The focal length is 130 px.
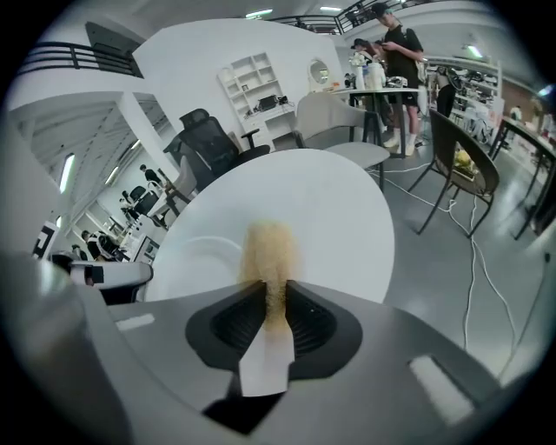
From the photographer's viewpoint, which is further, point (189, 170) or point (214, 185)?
point (189, 170)

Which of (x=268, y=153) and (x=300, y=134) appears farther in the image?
(x=268, y=153)

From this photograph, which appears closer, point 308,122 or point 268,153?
point 308,122

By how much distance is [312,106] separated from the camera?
66.5 centimetres

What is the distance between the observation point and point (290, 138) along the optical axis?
2282mm

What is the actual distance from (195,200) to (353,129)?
147.0 cm

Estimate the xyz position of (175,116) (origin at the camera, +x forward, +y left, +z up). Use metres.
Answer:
(1.695, 1.890, 1.903)

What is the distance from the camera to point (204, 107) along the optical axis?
1.728 m

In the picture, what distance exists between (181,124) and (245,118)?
1263 mm

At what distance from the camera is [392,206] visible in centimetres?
90.2

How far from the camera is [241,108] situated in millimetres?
1859

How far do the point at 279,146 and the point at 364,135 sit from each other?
184.7cm

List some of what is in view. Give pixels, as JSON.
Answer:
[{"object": "sponge", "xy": [270, 246]}, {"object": "plate", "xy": [201, 257]}]

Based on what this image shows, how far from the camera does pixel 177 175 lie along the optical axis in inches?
69.53

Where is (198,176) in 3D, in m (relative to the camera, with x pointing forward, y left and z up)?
(1.550, 1.054, 0.567)

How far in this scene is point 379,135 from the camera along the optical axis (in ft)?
1.738

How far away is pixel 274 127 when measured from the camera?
7.030ft

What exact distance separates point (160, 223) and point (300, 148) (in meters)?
2.159
